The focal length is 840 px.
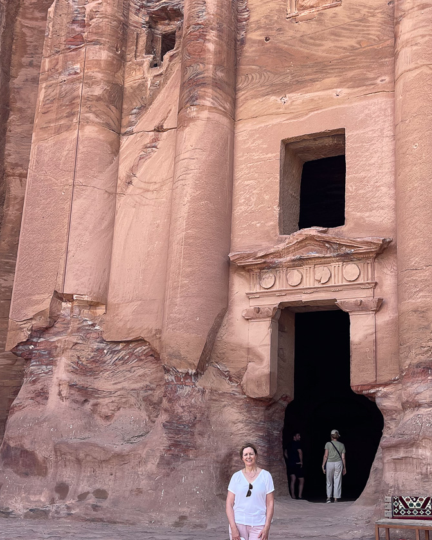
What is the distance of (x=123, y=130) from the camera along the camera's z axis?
15.8m

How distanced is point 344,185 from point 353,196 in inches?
222

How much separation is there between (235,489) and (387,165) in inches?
313

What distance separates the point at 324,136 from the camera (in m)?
13.7

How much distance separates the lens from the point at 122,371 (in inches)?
557

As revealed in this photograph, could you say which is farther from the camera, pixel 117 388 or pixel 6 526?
pixel 117 388

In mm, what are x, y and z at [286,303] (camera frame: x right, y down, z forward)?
(1110, 527, 13170)

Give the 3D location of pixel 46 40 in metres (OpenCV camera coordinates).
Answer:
(-3.41, -4.64, 16.81)

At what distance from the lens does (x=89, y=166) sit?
1524 centimetres

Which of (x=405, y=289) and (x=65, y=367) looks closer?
(x=405, y=289)

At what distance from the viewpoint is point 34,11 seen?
62.2 feet

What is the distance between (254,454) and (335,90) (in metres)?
8.93

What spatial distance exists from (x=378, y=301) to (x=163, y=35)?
7700mm

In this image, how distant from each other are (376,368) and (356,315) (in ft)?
2.88

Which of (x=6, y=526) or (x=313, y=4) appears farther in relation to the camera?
(x=313, y=4)

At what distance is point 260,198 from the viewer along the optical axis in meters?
13.9

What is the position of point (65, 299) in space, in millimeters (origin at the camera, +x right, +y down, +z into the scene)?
(-2608, 497, 14750)

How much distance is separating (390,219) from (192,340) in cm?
359

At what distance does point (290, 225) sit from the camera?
14.0m

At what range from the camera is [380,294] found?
40.7 ft

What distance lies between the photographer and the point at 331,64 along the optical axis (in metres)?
13.9
